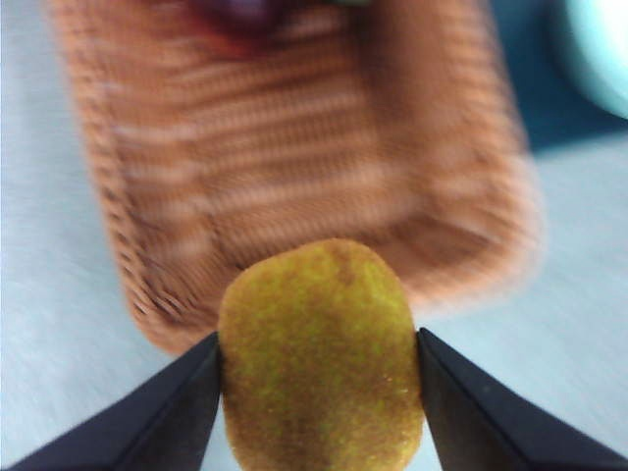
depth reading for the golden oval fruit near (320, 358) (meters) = 0.107
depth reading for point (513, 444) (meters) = 0.071
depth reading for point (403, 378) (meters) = 0.110
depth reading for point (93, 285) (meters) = 0.269
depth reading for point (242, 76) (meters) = 0.264
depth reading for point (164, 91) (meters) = 0.254
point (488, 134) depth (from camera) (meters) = 0.212
